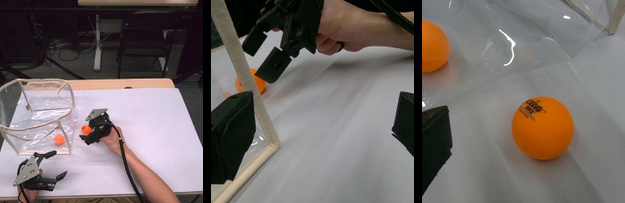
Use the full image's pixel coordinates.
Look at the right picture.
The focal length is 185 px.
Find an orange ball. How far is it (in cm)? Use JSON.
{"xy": [542, 128], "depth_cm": 10.2}
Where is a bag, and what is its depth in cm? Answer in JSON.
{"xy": [484, 38], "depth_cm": 18.6}
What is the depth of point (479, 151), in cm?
12.9
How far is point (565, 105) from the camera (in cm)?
15.2
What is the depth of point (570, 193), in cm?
11.8
